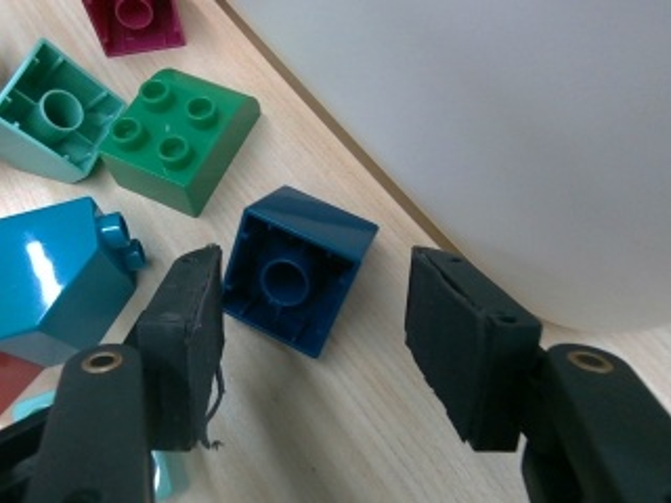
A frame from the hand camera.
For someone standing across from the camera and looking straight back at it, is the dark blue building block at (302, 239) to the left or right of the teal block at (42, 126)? left
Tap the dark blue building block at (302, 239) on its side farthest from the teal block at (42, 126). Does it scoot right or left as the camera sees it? left
